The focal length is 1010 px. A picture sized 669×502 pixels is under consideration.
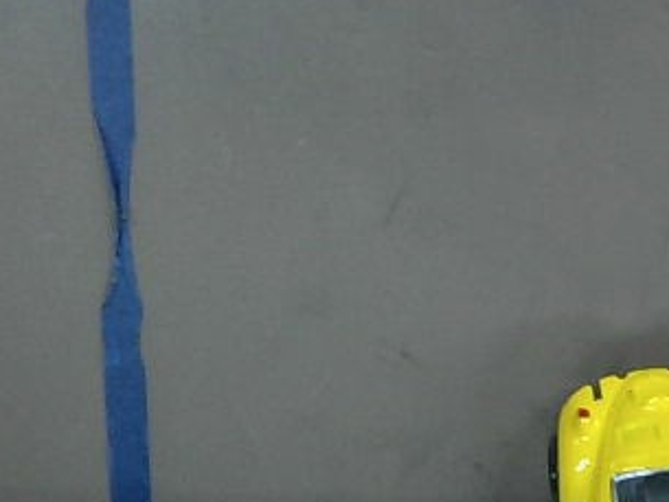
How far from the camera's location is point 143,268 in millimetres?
243

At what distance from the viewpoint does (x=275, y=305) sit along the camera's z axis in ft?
0.788

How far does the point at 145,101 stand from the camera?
0.239 meters

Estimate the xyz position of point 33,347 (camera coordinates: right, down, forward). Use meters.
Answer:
(-0.070, 0.023, 0.249)

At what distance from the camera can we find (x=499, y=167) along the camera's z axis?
0.230 m

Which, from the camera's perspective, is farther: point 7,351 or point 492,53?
point 7,351

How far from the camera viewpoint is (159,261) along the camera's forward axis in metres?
0.243

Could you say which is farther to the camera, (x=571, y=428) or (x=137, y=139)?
(x=137, y=139)

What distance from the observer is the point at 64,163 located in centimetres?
24.3

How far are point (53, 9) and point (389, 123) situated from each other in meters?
0.080

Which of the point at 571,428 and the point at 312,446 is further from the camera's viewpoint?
the point at 312,446

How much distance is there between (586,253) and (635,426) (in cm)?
4.2

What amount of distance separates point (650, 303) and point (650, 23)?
0.064 meters

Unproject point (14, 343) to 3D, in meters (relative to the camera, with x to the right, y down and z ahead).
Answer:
(-0.075, 0.022, 0.249)

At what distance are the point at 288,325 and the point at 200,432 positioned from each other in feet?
0.111

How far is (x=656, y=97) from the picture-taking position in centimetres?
22.3

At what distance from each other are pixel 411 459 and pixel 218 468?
0.046m

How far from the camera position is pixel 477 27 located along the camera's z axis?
227 mm

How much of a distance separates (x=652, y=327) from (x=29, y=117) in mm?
152

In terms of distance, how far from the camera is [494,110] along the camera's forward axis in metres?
0.229

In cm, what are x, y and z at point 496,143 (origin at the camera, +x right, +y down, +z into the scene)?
(3.7, -2.5, 22.9)
